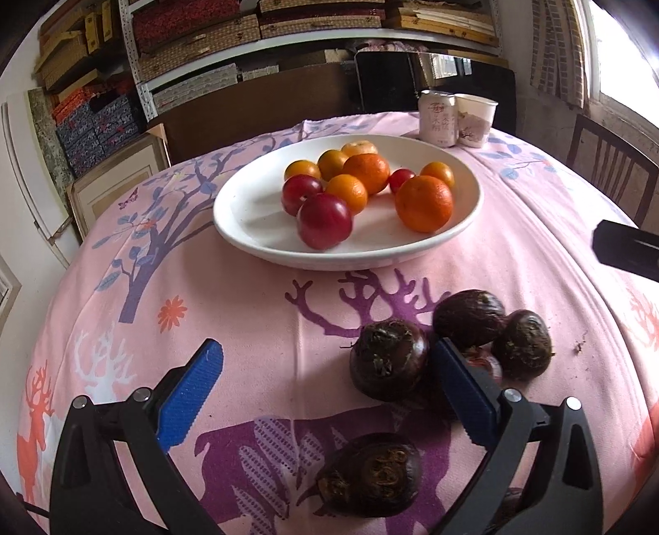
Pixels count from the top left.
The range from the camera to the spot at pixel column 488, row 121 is 29.8 cm.
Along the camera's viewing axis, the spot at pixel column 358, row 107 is 97.1 cm out.
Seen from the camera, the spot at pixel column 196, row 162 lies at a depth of 43.4 cm.
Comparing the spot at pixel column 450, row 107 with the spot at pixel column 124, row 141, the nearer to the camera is the spot at pixel column 450, row 107.
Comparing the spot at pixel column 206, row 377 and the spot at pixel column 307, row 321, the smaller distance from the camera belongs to the spot at pixel column 206, row 377.
